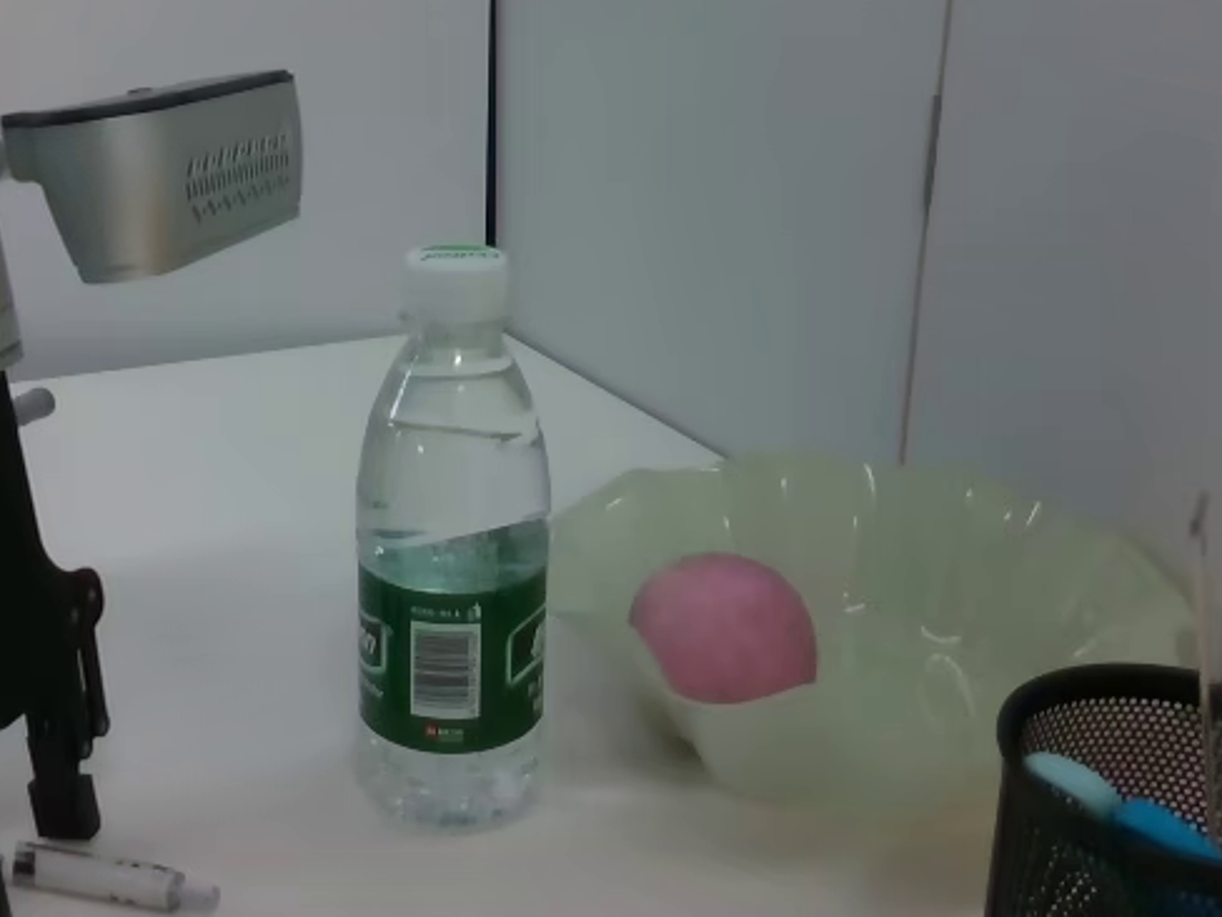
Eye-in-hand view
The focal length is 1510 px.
Prompt: 0.03 meters wide hole, the bottle seen at x=451, y=492 pass or not
Reply YES or NO.
Response: NO

Prompt: How far from the fruit plate seen at x=947, y=590 is the bottle seen at x=451, y=492? Answer in metres.
Response: 0.247

Prompt: Farther one, the bottle seen at x=451, y=492 or the fruit plate seen at x=947, y=590?
Response: fruit plate

Prompt: Roughly how long would you say the bottle seen at x=451, y=492 is? Answer in metres.
Response: 0.183

Prompt: Quick one: depth of the pen seen at x=46, y=868? Answer in metres.
Response: 0.445

